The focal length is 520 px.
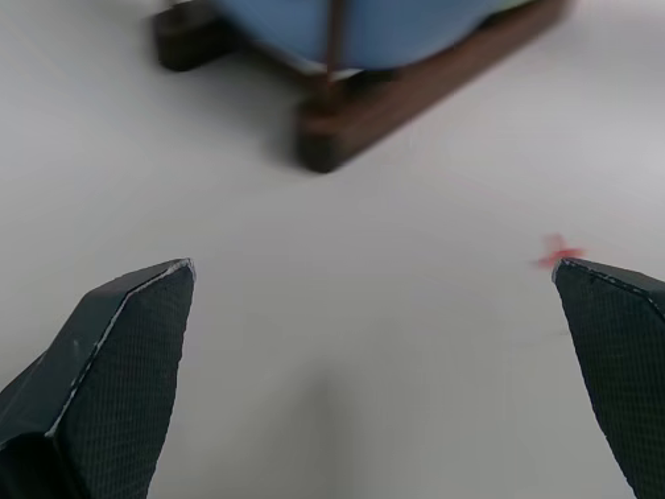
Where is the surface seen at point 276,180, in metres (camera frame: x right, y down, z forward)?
(-0.022, -0.027, 0.200)

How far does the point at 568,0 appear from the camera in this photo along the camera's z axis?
301 millimetres

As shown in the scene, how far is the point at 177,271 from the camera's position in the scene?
0.093m

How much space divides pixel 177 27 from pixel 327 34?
9.1 cm

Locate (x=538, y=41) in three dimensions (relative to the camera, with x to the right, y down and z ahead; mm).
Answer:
(116, -117, 288)

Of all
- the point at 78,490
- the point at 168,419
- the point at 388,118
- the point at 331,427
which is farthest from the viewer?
the point at 388,118

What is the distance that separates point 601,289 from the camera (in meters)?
0.088

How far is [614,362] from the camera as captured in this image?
8.3 cm

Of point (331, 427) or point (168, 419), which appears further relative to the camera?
point (331, 427)

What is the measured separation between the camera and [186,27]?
0.753 feet

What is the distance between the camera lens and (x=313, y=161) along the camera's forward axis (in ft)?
0.665

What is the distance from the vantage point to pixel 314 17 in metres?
0.176

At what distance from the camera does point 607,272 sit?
89mm

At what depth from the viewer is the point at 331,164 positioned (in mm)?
203

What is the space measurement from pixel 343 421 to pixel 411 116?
0.463 ft

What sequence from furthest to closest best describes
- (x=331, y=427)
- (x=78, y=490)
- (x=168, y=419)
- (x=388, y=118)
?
1. (x=388, y=118)
2. (x=331, y=427)
3. (x=168, y=419)
4. (x=78, y=490)

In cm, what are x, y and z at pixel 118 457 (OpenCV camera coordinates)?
(-2.8, 2.7, 6.7)

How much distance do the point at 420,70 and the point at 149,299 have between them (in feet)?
0.596

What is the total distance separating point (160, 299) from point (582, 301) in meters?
0.074

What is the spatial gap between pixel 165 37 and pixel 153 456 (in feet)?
0.658

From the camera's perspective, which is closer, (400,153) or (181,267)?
(181,267)

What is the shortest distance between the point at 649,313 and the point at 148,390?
73 mm
